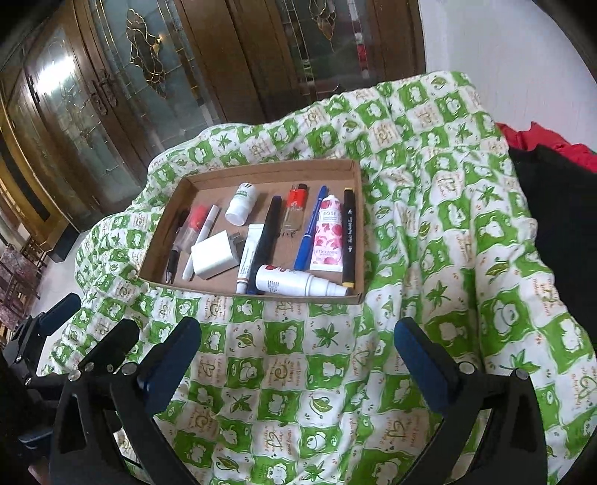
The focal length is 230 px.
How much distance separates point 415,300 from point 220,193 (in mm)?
342

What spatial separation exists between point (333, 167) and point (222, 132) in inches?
7.36

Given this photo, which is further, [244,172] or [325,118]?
[244,172]

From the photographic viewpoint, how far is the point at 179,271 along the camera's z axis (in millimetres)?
309

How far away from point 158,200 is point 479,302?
510mm

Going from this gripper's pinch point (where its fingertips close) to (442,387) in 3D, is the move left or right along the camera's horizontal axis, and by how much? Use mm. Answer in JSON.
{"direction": "right", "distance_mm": 47}

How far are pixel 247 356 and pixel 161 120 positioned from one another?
1322 millimetres

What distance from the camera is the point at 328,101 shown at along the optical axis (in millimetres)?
307

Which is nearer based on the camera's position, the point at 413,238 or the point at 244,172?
the point at 413,238

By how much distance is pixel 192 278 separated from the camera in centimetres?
30.0

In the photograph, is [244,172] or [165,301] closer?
[165,301]

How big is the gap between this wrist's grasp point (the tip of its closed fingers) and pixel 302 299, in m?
0.105

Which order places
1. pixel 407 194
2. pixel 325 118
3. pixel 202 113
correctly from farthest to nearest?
pixel 202 113
pixel 325 118
pixel 407 194

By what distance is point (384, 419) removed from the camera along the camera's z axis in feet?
0.466

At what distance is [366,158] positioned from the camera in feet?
1.032

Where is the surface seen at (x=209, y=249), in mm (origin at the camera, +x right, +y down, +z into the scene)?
(-114, -2, 280)

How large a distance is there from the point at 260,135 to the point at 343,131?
0.122 meters

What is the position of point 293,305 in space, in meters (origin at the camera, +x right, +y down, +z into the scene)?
(-0.005, 0.061, 0.253)

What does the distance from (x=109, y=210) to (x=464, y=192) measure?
231.0 centimetres

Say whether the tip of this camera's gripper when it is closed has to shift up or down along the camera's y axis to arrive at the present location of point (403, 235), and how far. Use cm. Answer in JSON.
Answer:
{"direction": "up", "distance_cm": 5.3}

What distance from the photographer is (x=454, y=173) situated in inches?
7.90

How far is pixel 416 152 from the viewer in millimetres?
275

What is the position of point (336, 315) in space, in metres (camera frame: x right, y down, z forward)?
(0.042, 0.069, 0.239)

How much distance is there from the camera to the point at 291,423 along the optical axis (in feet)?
0.580

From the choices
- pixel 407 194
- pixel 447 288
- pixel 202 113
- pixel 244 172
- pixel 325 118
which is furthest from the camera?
pixel 202 113

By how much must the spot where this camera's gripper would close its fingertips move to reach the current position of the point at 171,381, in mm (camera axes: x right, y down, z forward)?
(-50, 14, -61)

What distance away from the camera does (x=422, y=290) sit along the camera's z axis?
0.639ft
